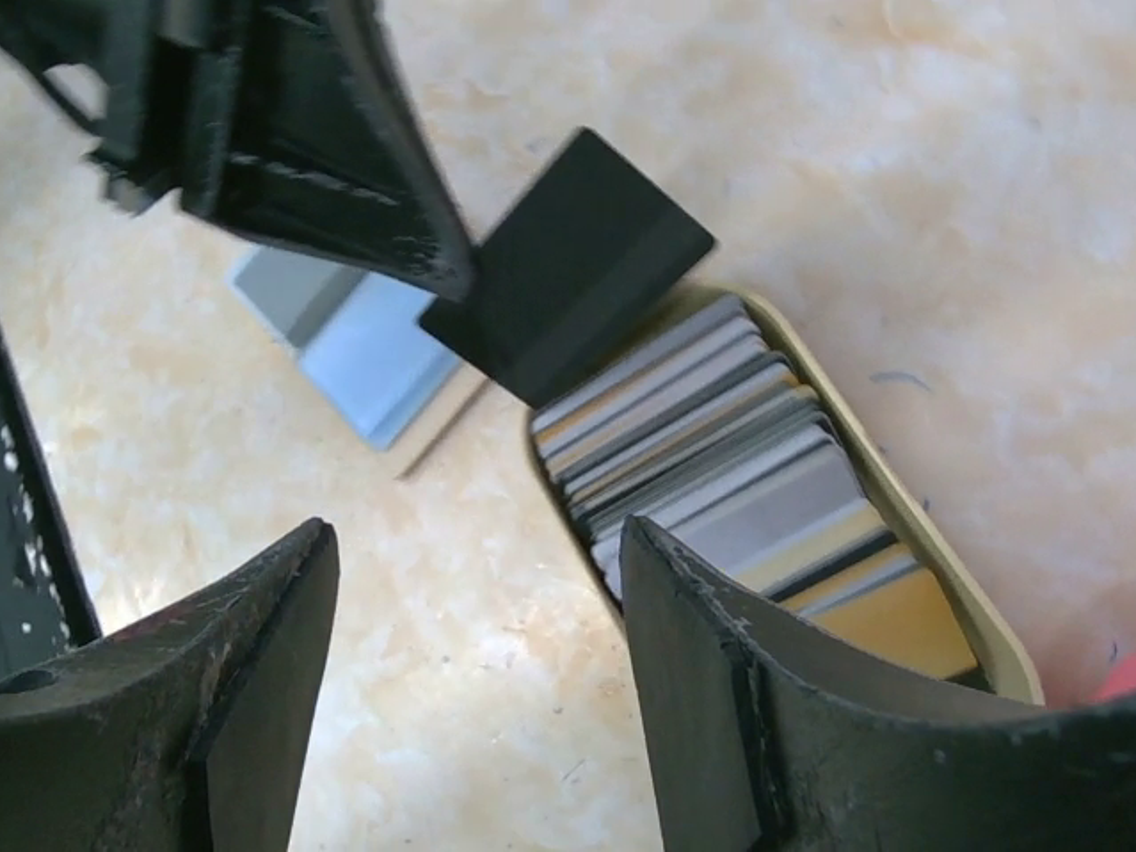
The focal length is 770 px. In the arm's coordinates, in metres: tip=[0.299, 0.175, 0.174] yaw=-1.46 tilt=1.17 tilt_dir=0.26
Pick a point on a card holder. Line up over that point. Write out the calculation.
Card holder: at (1003, 657)
Where the gripper would land: (599, 584)
Error right in the image ≈ 0.117 m
Error up in the image ≈ -0.023 m
Image right, in the arm's axes = (cos(yaw), sin(yaw)) = (cos(-1.46), sin(-1.46)) = (0.111, -0.994)
Image up, in the arm's axes = (-sin(yaw), cos(yaw)) = (0.994, 0.111)
Move = error right · image right + error up · image up = 0.117 · (0.111, -0.994) + (-0.023) · (0.994, 0.111) = (-0.010, -0.119) m
Target = tip + move = (0.299, 0.175) + (-0.010, -0.119) = (0.289, 0.056) m
Distance to move = √((-0.010)² + (-0.119)²) = 0.119 m
Already lined up (within 0.02 m)? 0.119 ≥ 0.02, so no
